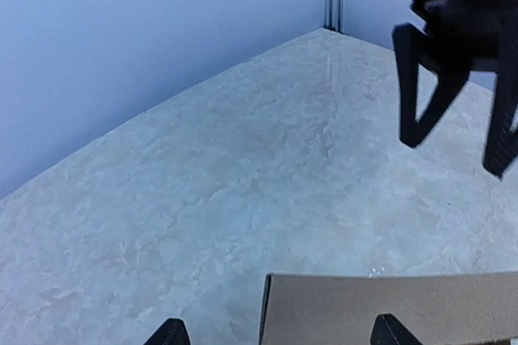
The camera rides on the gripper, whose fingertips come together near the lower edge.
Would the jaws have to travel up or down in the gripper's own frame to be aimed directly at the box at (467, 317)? down
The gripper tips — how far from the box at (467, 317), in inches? 4.9 inches
